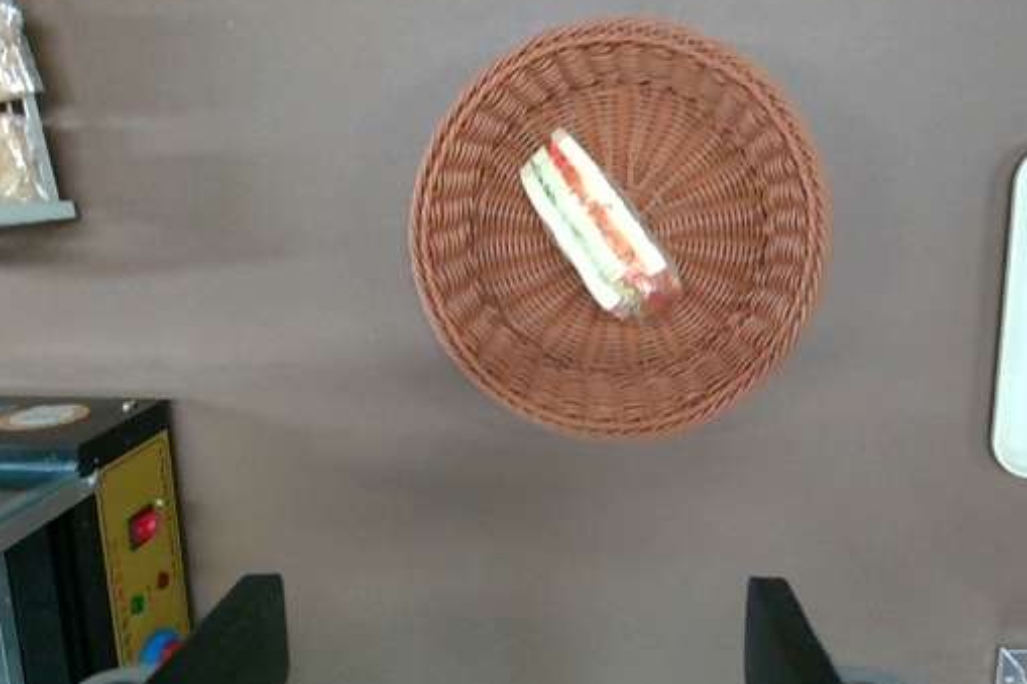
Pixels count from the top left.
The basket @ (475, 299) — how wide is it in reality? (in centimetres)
29.2
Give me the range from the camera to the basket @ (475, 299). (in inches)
23.2
